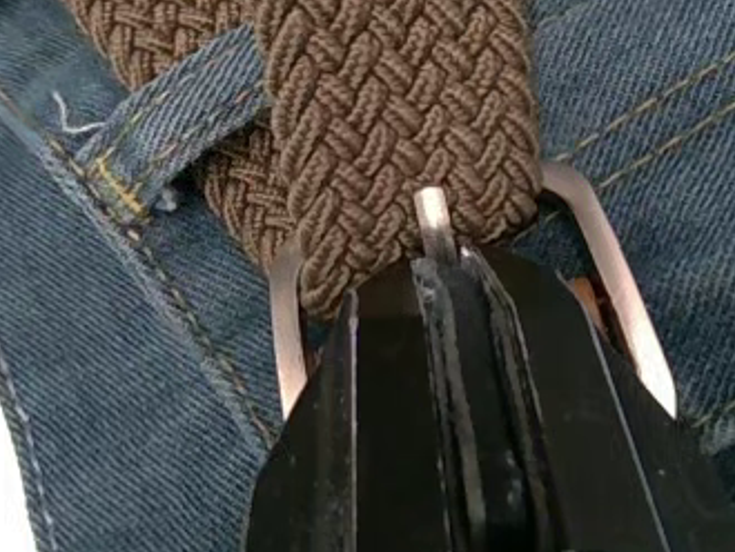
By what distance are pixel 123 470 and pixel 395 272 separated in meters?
0.053

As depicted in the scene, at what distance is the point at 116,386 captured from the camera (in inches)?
4.76

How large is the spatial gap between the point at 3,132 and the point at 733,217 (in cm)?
11.4

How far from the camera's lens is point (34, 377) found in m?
0.128

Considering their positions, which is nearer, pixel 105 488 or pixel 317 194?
pixel 317 194

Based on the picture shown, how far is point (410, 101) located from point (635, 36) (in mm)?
36

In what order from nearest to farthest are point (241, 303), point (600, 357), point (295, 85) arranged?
point (600, 357) → point (295, 85) → point (241, 303)

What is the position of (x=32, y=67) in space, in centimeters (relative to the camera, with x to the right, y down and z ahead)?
(-5.4, -3.3, 14.0)

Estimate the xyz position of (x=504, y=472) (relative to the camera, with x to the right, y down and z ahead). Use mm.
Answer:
(10, 14, 63)

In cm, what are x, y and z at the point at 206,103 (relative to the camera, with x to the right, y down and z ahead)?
(-2.0, -2.1, 10.7)

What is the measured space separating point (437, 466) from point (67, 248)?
89mm

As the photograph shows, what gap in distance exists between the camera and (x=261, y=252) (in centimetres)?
10.8

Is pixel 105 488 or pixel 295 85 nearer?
pixel 295 85

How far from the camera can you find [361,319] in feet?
0.250

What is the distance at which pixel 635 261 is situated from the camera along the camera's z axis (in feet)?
0.318

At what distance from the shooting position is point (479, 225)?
0.316 feet

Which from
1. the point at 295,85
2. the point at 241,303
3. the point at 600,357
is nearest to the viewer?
the point at 600,357

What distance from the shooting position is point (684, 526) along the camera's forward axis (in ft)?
0.194

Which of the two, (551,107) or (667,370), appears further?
(551,107)

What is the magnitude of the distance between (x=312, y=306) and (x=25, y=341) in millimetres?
55

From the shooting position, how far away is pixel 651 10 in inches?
4.32

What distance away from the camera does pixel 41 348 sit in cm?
12.9
